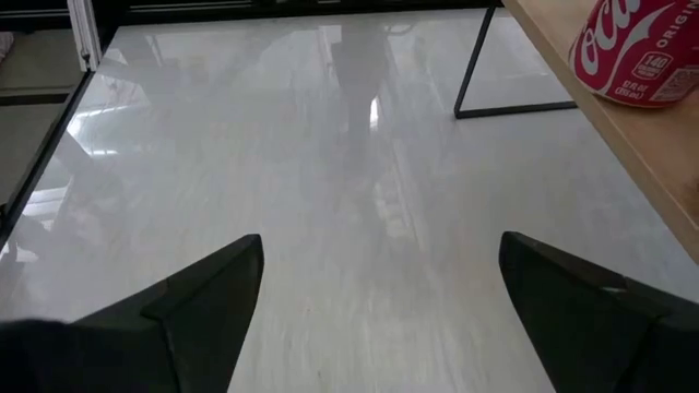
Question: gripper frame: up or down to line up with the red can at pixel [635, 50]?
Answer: Move up.

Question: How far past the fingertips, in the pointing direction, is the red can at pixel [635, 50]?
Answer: 103 millimetres.

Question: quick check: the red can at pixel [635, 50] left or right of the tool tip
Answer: Going by the photo, right.

